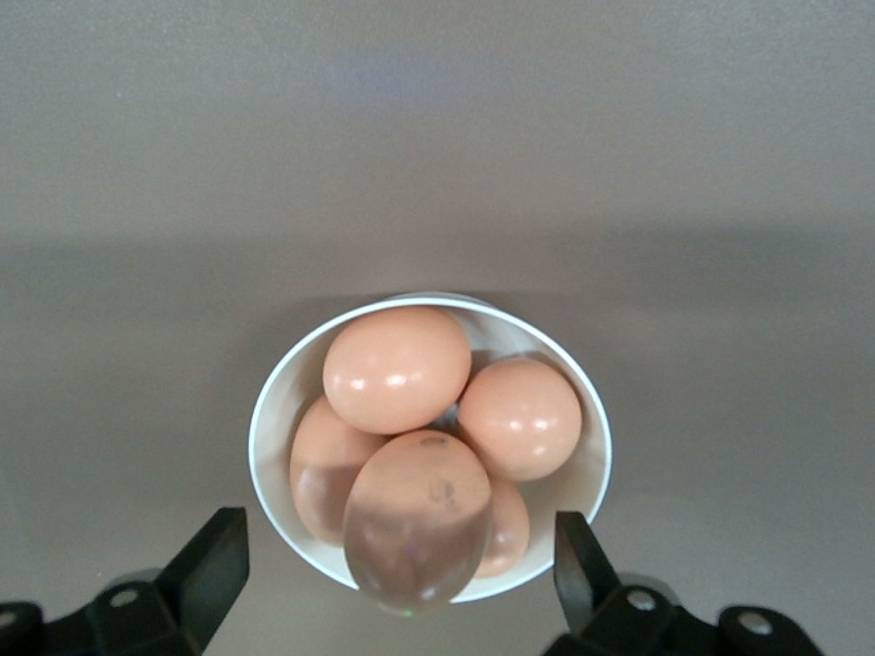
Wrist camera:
Measured against the claw, the white bowl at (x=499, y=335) lies right.
In the wrist camera view, aligning the jaws with the egg at (x=397, y=368) takes a move of 0.1 inches to the left and 1.9 inches up.
Looking down the gripper's axis, the fingertips are behind the white bowl by 1.0 inches.
